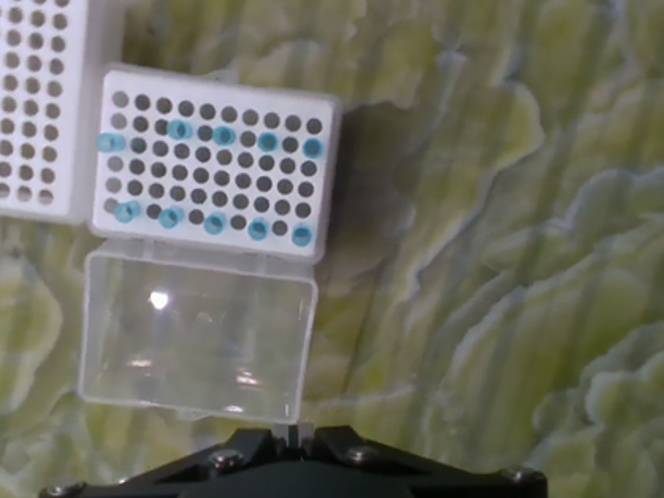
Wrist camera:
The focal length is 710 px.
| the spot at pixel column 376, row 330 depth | 0.417 metres. |
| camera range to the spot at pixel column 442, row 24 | 0.392 metres. |
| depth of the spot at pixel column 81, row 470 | 0.421 metres. |
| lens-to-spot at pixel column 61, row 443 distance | 0.418 metres. |
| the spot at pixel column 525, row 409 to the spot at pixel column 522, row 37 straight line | 0.214 metres. |
